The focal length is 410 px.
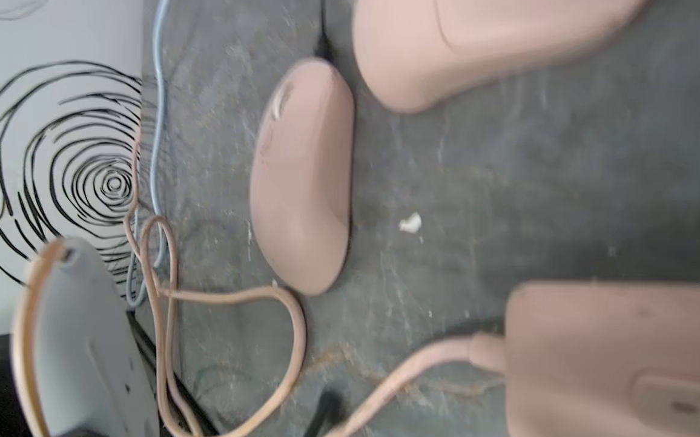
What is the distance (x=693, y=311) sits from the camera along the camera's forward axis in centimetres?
8.6

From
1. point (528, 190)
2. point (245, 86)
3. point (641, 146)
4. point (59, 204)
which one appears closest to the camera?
point (641, 146)

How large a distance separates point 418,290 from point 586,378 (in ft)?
0.259

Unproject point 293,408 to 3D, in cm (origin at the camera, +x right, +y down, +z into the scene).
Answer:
(-3.5, 10.9, 23.6)

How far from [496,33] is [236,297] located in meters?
0.228

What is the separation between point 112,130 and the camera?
566mm

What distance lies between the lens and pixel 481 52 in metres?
0.130

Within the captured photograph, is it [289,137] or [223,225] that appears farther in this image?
[223,225]

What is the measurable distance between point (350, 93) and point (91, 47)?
51.2 cm

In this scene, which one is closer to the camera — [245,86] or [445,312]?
[445,312]

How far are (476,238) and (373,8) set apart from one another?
0.084 meters

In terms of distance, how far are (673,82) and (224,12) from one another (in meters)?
0.299

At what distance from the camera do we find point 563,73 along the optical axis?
0.138m

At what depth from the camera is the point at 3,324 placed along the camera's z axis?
0.492m

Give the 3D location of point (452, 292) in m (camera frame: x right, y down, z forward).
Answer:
(0.039, 0.028, 0.160)

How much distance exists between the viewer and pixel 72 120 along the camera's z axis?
53.2cm

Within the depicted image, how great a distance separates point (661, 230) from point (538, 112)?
0.048 meters

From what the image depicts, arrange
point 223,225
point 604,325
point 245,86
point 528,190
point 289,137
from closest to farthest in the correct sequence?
point 604,325
point 528,190
point 289,137
point 245,86
point 223,225

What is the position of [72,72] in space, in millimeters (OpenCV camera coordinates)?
(-372, -180, 530)

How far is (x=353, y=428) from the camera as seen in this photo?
7.30 inches

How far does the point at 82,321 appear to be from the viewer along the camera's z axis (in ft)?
0.363

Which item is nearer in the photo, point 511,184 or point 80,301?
point 80,301

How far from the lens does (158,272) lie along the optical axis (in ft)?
1.452
